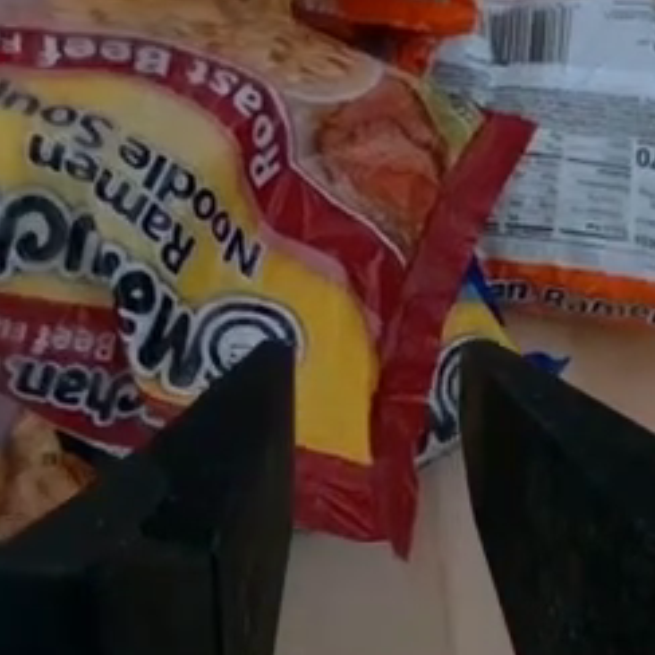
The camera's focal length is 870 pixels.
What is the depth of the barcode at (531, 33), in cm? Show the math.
Actual span ≈ 2.6 cm
Opposite edges: (484, 33), (570, 33)
Span in the image = 570 - 484 = 86 px
Distance = focal length · actual span / span in the image = 870 · 2.6 / 86 = 26.3 cm
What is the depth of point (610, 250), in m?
0.246
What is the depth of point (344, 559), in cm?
23.4
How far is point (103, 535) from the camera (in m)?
0.060
